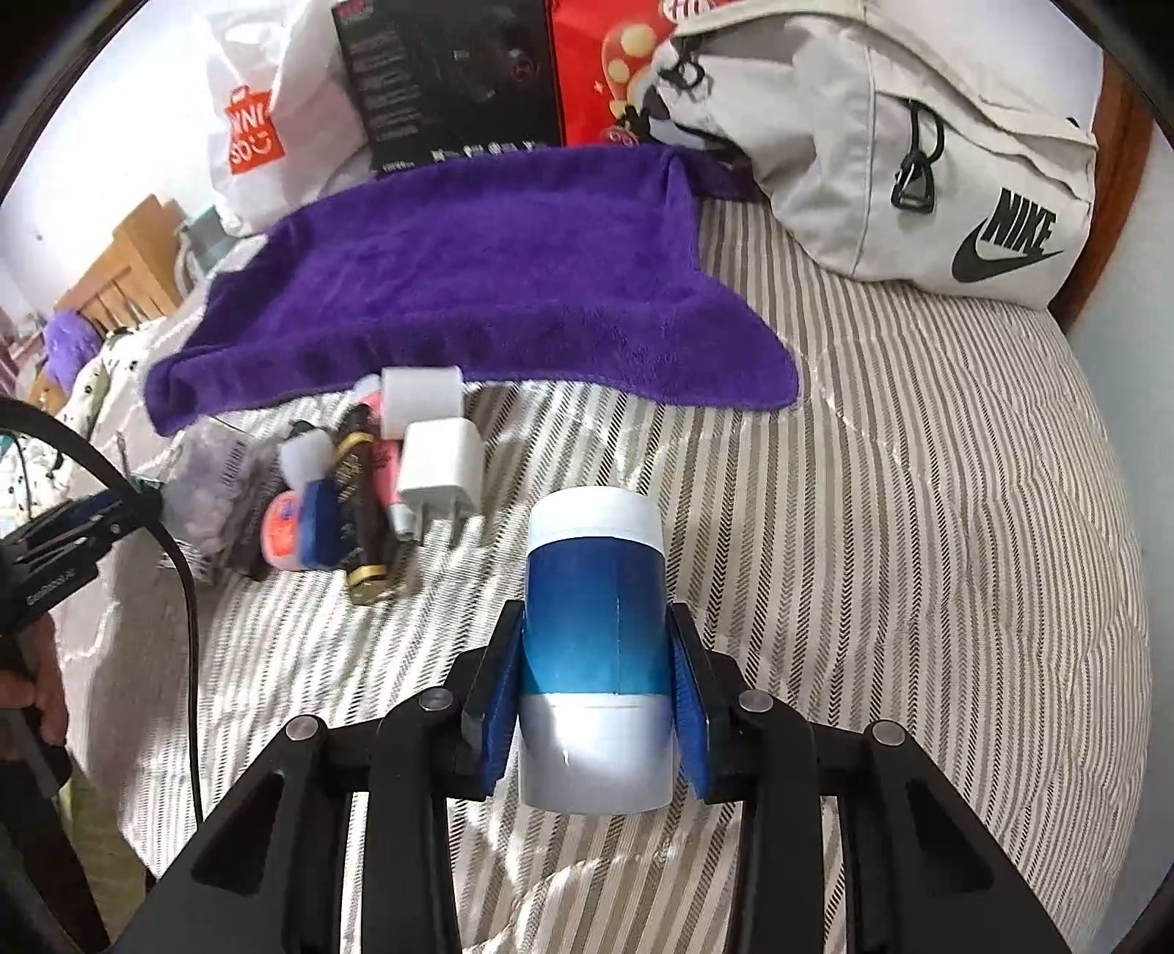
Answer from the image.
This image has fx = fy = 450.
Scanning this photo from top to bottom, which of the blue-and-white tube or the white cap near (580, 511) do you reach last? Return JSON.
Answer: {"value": "the blue-and-white tube"}
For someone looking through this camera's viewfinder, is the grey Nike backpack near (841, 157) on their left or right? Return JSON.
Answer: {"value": "right"}
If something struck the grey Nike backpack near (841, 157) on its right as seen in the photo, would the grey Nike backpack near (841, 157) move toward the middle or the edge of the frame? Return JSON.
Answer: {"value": "the middle"}
